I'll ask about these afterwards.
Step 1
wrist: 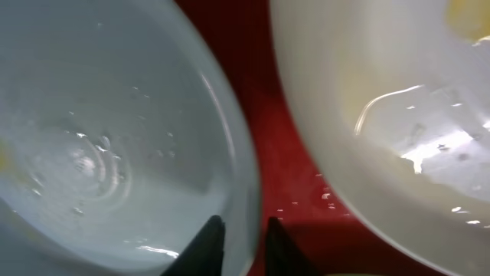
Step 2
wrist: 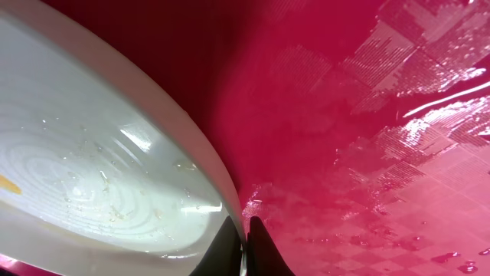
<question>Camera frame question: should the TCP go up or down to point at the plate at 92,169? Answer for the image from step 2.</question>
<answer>up</answer>
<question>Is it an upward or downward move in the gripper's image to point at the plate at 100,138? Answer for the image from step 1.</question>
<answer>up</answer>
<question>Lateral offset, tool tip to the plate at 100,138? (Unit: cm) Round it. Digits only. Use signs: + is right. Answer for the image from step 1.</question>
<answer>-7</answer>
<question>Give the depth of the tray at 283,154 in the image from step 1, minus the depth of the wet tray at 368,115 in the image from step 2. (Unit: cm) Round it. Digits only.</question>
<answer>3</answer>
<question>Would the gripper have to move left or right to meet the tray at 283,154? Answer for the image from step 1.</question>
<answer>right</answer>
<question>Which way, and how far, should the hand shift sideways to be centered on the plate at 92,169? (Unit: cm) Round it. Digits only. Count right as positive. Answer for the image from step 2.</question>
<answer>-6</answer>
